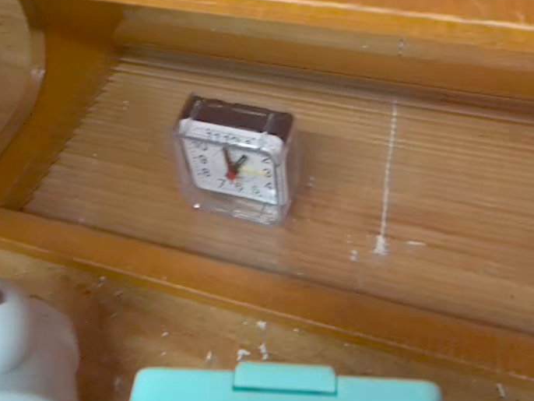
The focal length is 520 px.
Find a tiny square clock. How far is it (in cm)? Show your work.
Location: (232, 141)
Endpoints: (175, 149), (292, 171)
Apparent span = √((292 - 175)² + (171 - 149)²) = 119 px
Physical span ≈ 6.2 cm
Distance from the camera = focal length · physical span / apparent span = 520 · 6.2 / 119 = 27.1 cm
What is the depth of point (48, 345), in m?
0.208
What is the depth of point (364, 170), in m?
0.326
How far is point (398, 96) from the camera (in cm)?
36.3
